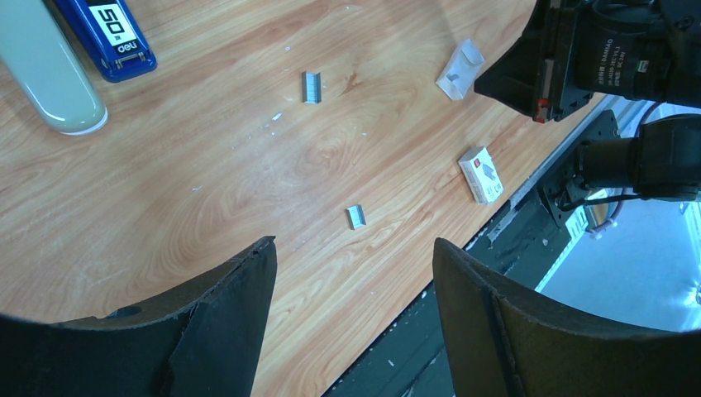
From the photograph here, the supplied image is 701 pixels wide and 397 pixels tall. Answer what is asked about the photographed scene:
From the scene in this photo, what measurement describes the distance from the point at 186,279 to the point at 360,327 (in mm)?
153

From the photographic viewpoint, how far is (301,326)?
291mm

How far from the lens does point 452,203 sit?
37.2cm

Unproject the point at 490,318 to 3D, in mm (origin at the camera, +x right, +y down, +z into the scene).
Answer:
(32, 28, 86)

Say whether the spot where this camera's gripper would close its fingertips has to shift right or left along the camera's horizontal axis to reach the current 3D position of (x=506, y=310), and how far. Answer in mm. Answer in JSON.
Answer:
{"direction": "right", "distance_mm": 34}

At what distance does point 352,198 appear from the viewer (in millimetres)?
311

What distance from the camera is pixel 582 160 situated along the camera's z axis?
45.6cm

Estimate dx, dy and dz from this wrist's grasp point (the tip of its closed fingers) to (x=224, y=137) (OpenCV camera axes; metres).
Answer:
(-0.094, -0.063, 0.106)

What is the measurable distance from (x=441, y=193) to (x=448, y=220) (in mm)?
29

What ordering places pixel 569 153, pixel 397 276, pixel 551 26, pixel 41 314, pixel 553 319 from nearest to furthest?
pixel 553 319 < pixel 41 314 < pixel 551 26 < pixel 397 276 < pixel 569 153

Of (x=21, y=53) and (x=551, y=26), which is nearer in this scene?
(x=21, y=53)

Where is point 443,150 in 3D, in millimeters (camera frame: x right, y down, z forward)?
(88, -52, 363)

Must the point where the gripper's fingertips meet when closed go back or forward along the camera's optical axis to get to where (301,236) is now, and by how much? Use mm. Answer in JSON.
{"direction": "forward", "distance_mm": 139}

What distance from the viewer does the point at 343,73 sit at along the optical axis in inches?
11.89

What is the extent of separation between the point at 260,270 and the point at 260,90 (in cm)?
18.5

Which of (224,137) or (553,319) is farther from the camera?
(224,137)

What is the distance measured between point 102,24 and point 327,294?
235 mm

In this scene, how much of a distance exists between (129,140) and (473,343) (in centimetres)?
23.3

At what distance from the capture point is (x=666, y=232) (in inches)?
25.04

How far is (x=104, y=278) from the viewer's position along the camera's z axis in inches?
8.76

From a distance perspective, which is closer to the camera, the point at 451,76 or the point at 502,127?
the point at 451,76

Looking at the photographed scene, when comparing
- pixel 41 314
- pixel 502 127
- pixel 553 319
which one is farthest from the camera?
pixel 502 127

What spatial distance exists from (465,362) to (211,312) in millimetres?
72

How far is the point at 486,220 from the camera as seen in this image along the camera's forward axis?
398 millimetres

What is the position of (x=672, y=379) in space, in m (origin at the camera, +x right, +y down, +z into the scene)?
(0.037, 0.021, 0.041)

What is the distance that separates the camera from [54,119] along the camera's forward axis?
0.591ft

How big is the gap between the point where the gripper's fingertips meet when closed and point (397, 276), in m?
0.201
